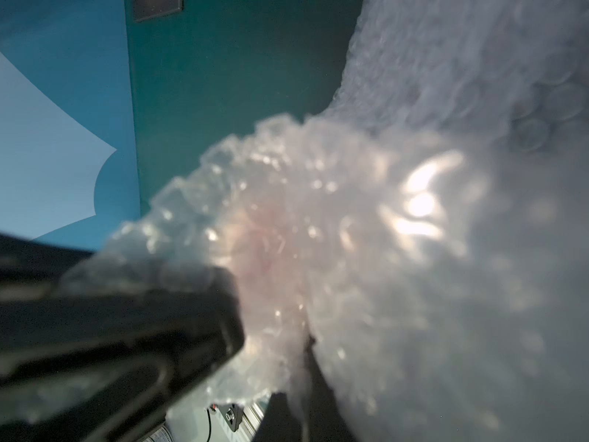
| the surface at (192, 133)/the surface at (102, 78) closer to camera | the surface at (192, 133) |
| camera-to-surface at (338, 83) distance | 14.1 centimeters |
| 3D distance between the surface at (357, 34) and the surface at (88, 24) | 48.1 centimeters |
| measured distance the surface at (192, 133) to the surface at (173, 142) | 6.0 centimeters |
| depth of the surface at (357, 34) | 12.6 centimeters |
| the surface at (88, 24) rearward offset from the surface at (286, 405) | 31.4 centimeters |
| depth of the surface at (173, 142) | 31.8 centimeters |
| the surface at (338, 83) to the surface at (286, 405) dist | 14.4 centimeters |
